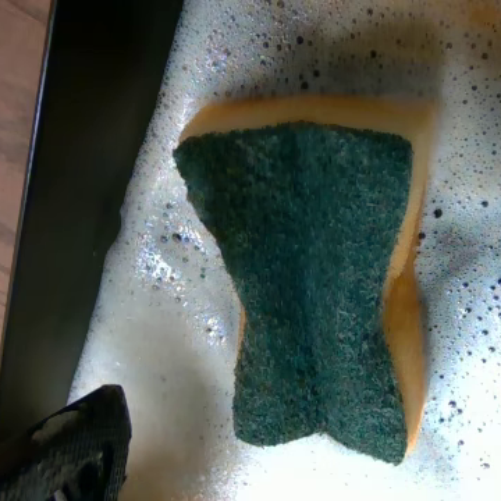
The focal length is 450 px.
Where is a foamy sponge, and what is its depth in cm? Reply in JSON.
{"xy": [309, 280], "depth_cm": 10.6}
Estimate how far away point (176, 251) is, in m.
0.139
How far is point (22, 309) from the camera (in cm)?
11.5
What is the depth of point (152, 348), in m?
0.158
